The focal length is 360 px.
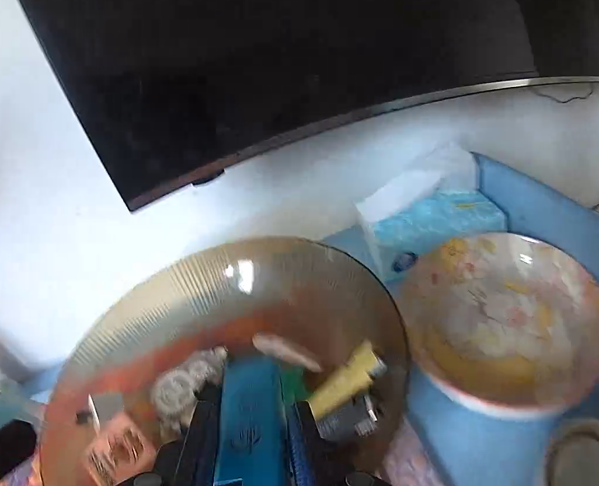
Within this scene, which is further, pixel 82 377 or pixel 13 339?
pixel 13 339

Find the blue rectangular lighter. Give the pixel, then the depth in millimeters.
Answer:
(247, 433), 103 millimeters

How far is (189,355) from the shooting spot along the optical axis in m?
0.31

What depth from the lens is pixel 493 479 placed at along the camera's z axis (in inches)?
6.57

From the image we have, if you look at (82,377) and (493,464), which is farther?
(82,377)

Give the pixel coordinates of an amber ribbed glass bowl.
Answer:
(151, 304)

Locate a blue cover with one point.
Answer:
[595, 252]

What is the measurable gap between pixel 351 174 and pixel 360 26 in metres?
0.19

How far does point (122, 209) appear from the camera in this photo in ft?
1.11

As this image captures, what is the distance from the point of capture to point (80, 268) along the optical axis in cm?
34.6

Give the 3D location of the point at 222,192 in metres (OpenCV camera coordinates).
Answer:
(-0.079, -0.054, 0.369)

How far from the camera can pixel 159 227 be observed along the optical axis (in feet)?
1.19

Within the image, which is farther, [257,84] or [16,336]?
[16,336]

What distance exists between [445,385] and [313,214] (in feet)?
0.82

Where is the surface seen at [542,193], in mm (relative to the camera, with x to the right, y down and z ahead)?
(228, -59, 281)

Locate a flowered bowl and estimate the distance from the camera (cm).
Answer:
[507, 328], 25.8 cm

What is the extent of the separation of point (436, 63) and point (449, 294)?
20.1 cm

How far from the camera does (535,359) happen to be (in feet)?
0.74

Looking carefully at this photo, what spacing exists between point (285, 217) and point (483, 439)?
0.969ft

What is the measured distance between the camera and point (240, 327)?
32.1 cm

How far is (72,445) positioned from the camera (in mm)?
198

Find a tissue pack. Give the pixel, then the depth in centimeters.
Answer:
(437, 211), 32.3 centimeters
